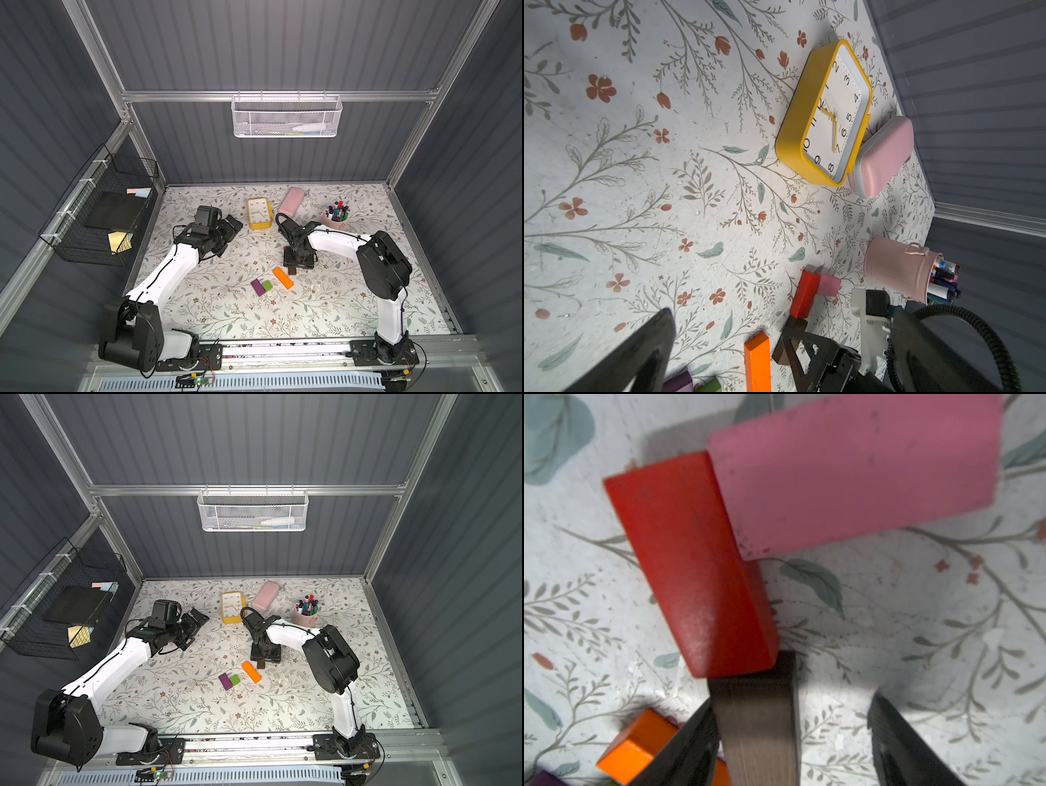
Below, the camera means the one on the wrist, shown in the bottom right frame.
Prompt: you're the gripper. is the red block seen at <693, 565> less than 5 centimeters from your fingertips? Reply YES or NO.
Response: NO.

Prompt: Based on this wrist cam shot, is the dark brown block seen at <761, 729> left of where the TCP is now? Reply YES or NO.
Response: YES.

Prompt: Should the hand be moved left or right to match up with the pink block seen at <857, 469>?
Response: right

